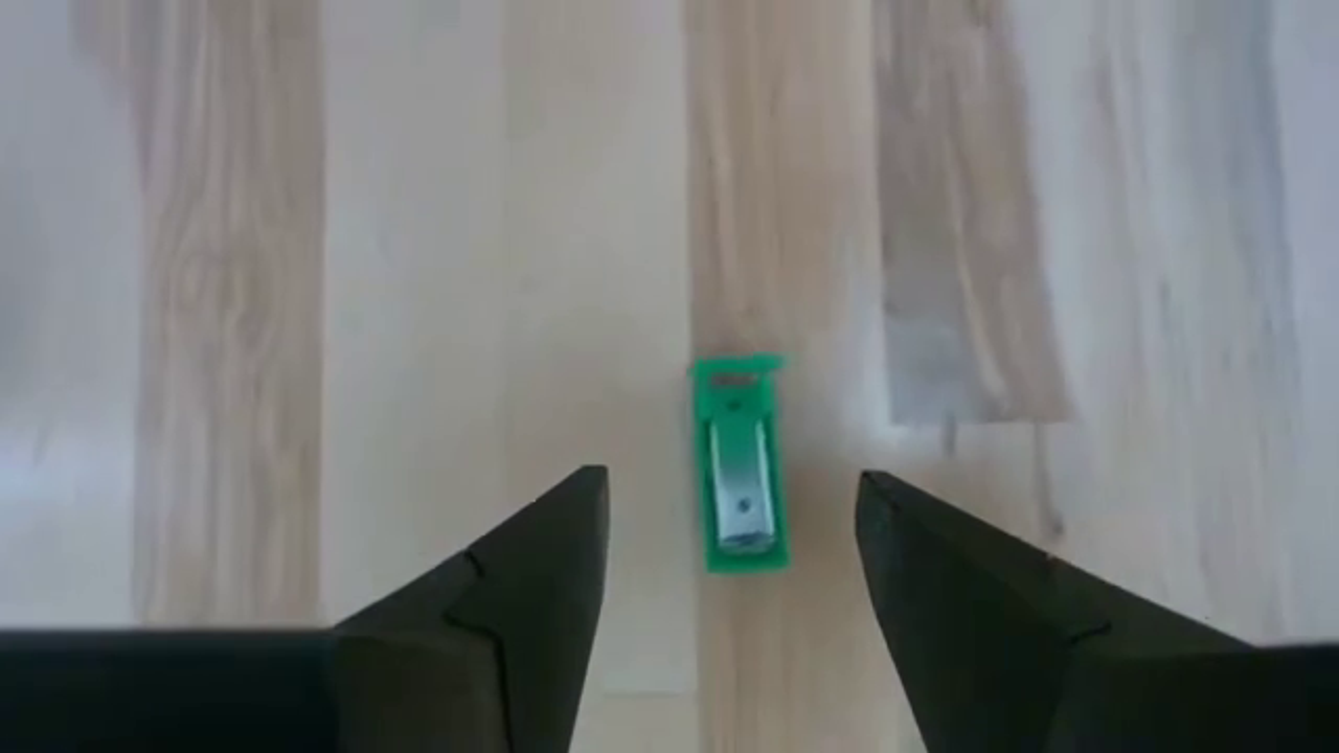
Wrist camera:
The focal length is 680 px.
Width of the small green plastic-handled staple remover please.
16 mm
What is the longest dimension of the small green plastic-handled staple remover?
46 mm
